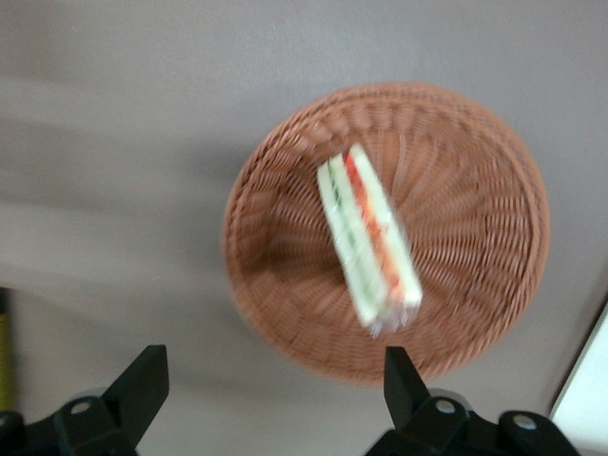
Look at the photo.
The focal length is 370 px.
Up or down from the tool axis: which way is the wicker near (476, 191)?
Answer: In the gripper's frame, pointing straight at the wicker near (476, 191) requires the gripper to move up.
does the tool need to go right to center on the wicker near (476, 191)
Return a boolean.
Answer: true
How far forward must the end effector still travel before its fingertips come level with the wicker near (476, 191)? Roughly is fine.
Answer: Counting only the direction the gripper points, the wicker near (476, 191) is ahead of the jaw tips by 20 centimeters.
